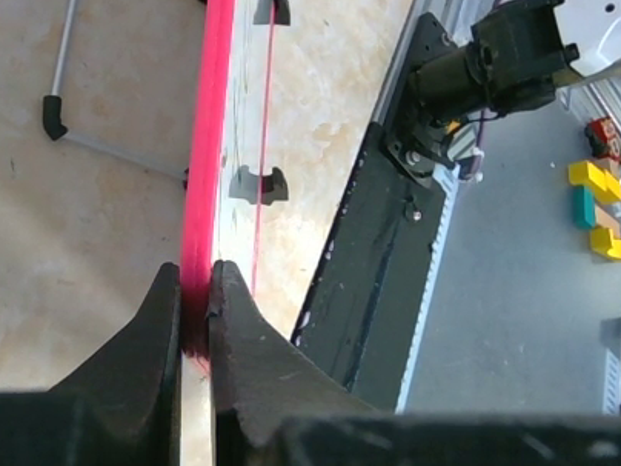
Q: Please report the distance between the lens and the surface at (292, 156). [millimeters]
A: 523
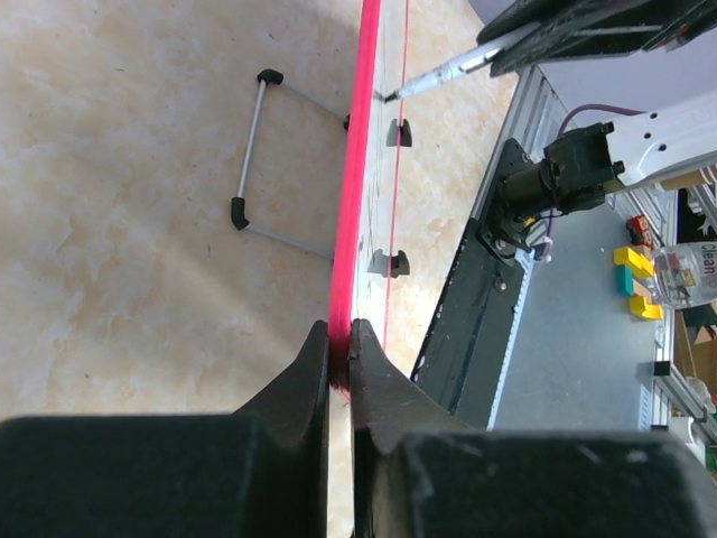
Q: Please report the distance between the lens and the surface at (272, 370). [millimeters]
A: 378
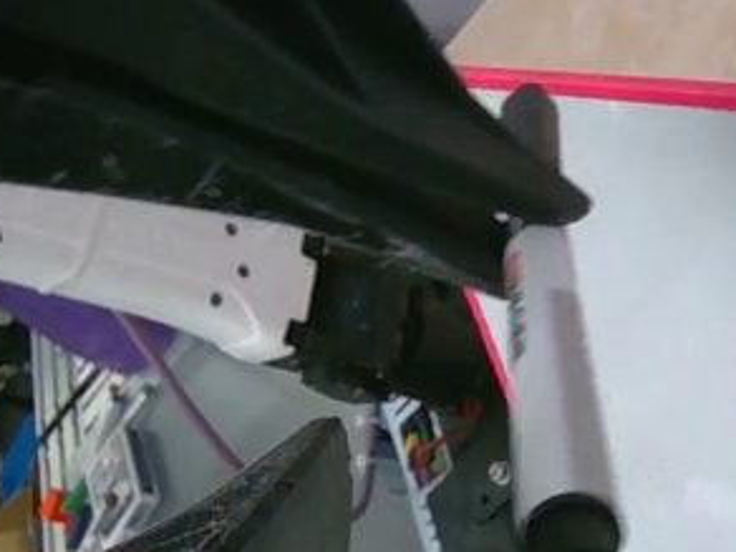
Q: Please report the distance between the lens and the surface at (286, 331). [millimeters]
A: 566
